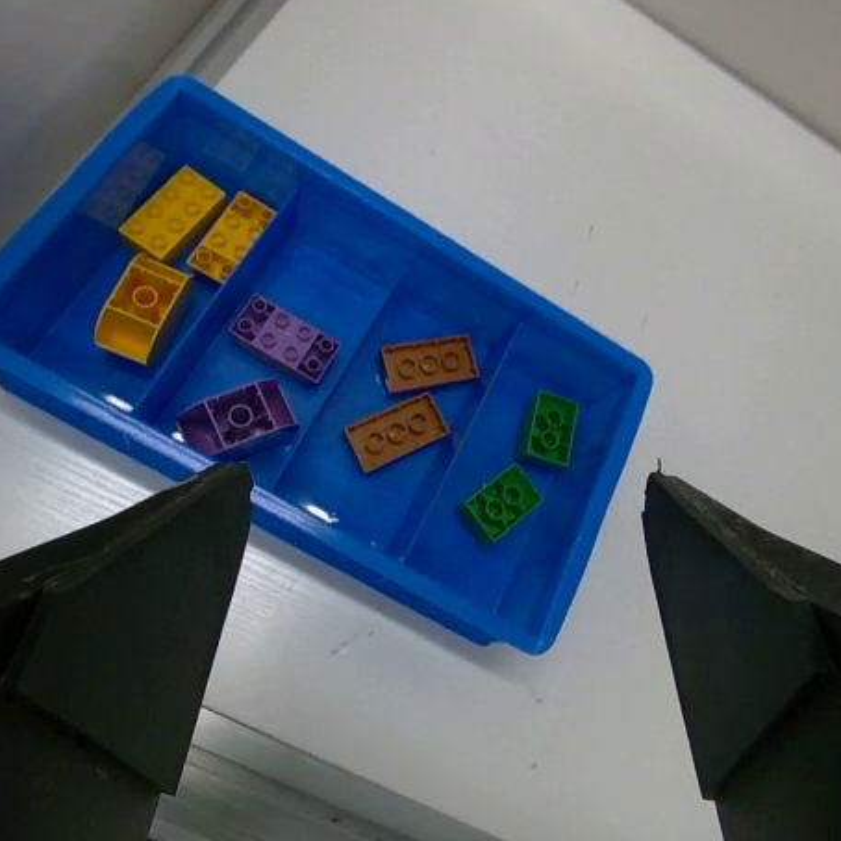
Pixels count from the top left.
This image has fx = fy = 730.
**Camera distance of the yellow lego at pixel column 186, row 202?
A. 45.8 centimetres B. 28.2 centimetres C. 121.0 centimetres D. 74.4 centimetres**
A. 45.8 centimetres

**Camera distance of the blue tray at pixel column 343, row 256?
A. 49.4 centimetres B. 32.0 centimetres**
A. 49.4 centimetres

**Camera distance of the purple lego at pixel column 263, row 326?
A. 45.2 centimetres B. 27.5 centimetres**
A. 45.2 centimetres

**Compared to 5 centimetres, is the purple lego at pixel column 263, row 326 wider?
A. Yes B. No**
B. No

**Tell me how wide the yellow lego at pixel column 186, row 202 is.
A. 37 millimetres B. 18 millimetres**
A. 37 millimetres

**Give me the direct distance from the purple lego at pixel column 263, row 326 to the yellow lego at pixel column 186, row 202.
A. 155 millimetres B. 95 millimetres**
B. 95 millimetres

